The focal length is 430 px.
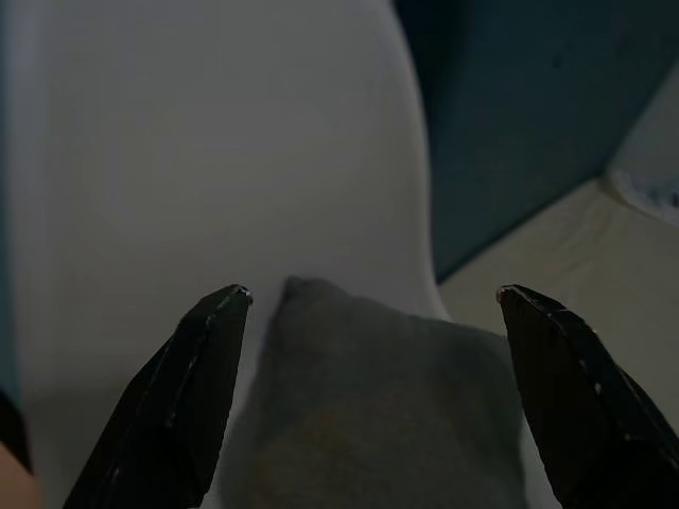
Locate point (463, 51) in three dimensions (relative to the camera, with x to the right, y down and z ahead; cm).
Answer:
(11.0, -18.9, 40.3)

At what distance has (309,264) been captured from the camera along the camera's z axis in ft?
1.36

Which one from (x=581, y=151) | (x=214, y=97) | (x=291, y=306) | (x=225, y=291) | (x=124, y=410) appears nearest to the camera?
(x=124, y=410)

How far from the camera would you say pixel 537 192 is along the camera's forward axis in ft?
2.60

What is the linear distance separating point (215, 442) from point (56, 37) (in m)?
0.23

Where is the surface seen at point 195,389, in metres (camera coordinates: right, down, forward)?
(-0.026, 0.023, 0.075)

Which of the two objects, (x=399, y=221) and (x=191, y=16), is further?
(x=399, y=221)

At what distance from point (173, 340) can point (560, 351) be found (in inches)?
2.82

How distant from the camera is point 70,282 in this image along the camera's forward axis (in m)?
0.27

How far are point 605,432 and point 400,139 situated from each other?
1.185 feet

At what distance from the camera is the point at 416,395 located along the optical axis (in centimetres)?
35.0

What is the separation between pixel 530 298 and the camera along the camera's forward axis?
96 mm

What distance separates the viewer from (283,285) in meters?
0.41

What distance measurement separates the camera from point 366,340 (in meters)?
0.38

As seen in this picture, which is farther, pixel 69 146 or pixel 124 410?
pixel 69 146

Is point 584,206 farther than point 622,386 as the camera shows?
Yes

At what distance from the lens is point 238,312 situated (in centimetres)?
10.3

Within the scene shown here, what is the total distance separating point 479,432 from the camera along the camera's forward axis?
0.35 metres

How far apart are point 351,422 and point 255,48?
275mm

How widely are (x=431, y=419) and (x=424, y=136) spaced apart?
10.63 inches

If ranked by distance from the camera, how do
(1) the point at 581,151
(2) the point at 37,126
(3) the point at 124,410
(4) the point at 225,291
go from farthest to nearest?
(1) the point at 581,151, (2) the point at 37,126, (4) the point at 225,291, (3) the point at 124,410

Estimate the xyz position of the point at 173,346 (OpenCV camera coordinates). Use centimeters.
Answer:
(-3.1, 1.6, 7.8)

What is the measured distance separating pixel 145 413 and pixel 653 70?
1.07 meters
